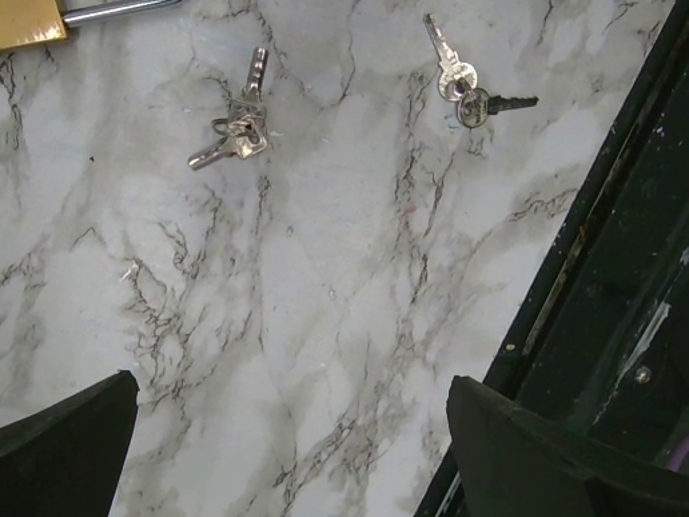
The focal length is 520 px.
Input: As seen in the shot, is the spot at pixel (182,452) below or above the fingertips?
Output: The spot at pixel (182,452) appears below the fingertips in the shot.
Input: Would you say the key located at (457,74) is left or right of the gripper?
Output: Right!
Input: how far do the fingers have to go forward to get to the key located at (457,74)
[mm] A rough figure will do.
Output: 192 mm ahead.
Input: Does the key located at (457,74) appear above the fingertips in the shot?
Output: Yes.
